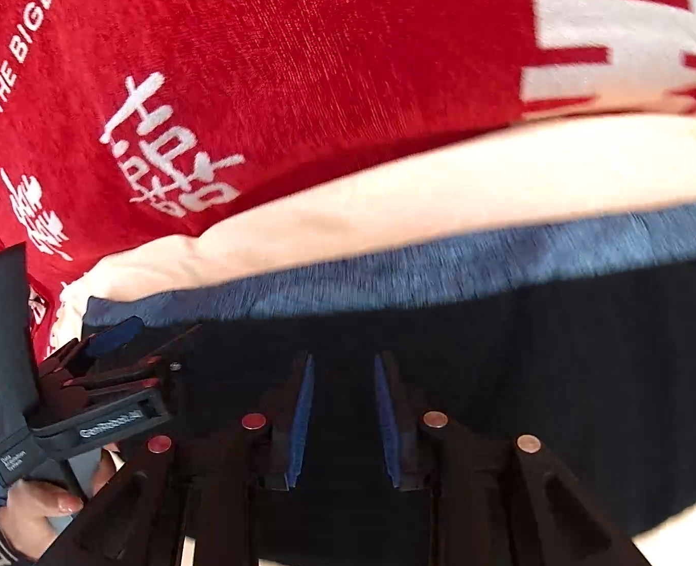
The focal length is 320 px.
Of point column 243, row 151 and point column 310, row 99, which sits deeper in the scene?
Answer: point column 243, row 151
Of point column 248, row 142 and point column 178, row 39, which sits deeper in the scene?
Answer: point column 248, row 142
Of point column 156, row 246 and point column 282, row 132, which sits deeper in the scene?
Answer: point column 156, row 246
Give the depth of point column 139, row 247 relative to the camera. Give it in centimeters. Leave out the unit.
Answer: 35.5
